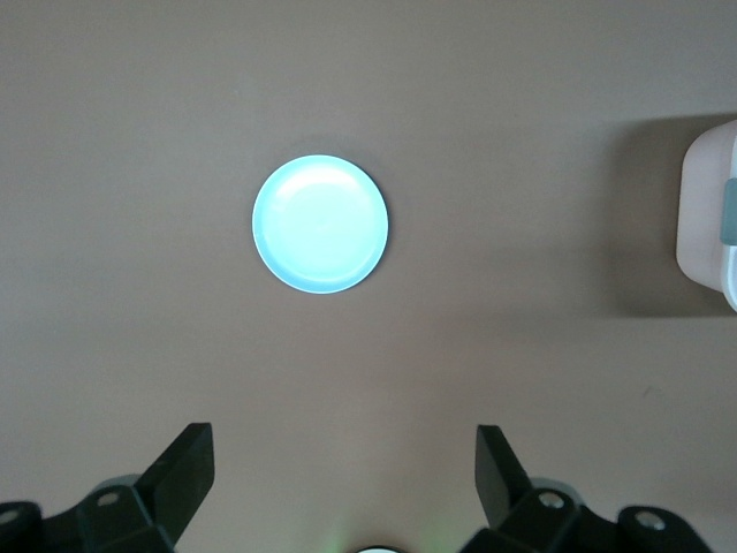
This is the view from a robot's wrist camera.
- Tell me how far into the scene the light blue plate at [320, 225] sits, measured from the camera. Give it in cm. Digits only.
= 61.5
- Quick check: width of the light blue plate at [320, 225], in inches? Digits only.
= 7.4
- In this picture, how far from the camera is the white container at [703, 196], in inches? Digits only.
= 19.8
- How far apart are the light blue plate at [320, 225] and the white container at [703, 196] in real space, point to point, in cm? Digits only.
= 46.1
